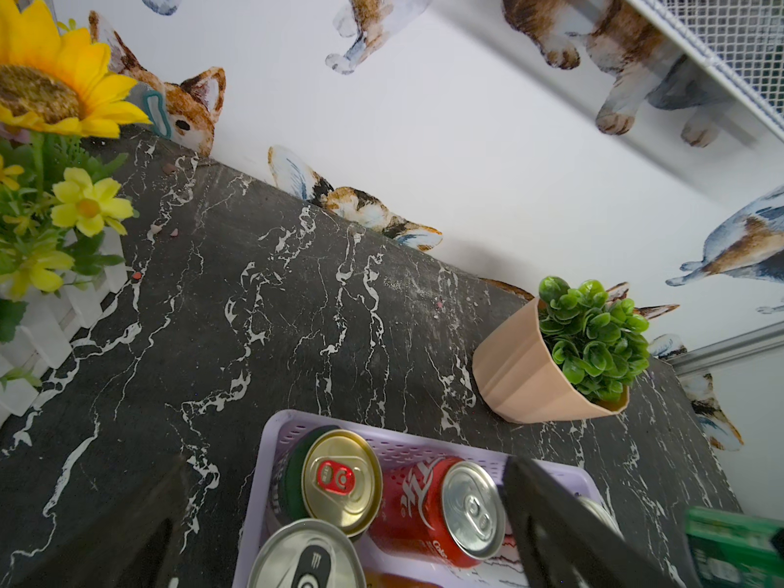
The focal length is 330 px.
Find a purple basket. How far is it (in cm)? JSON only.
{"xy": [397, 448], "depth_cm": 26.7}
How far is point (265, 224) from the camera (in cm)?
42.5
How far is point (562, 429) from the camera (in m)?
0.469
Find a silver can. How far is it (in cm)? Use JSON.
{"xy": [306, 556], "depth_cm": 15.9}
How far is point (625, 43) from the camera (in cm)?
32.3
